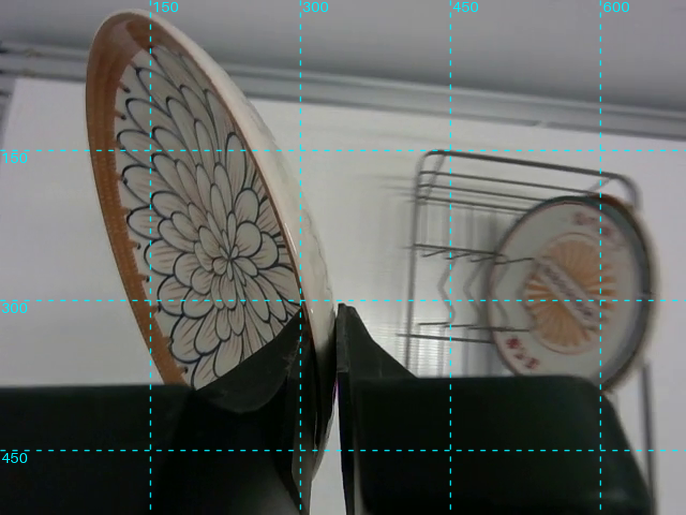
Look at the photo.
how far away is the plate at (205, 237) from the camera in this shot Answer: 0.200 m.
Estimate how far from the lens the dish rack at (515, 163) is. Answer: 0.584 m.
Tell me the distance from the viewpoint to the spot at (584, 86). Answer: 0.633 m.
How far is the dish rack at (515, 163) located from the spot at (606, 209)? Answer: 0.219 m.
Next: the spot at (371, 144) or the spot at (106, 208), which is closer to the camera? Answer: The spot at (106, 208).
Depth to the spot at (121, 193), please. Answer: 0.207 m.
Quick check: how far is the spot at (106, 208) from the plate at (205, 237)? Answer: 0.058 m.
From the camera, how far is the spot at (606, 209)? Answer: 0.384 m.
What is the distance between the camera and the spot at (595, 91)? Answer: 0.641 m.
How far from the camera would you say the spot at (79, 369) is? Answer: 0.462 m.
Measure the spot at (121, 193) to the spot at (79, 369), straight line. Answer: 0.352 m.
